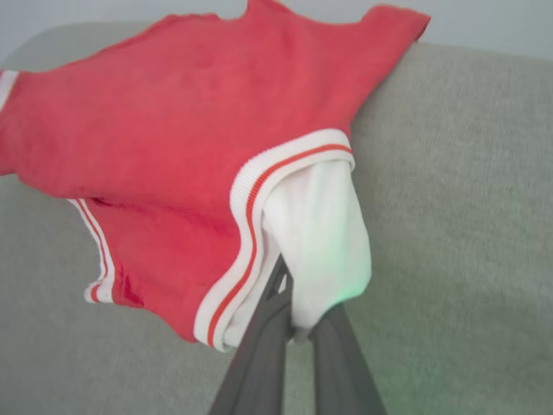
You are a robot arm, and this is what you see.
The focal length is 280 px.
Looking through the camera, the spot at (503, 338) is about 0.140 metres away.
Relative to the camera, the spot at (37, 244) sits at a depth of 0.252 metres.
In this image, the depth of the spot at (397, 120) is roughly 0.208 metres.
Comparing the spot at (73, 258) with the spot at (499, 144), the object at greater depth is the spot at (73, 258).
The spot at (479, 308) and the spot at (408, 150) sit about 0.107 metres from each other.
The distance from the camera to the spot at (408, 150) is 0.194 metres.
Between the spot at (37, 244) and the spot at (397, 120), the distance is 0.311 metres.
Going straight from the spot at (503, 338) to the spot at (73, 258) covers 0.296 metres.
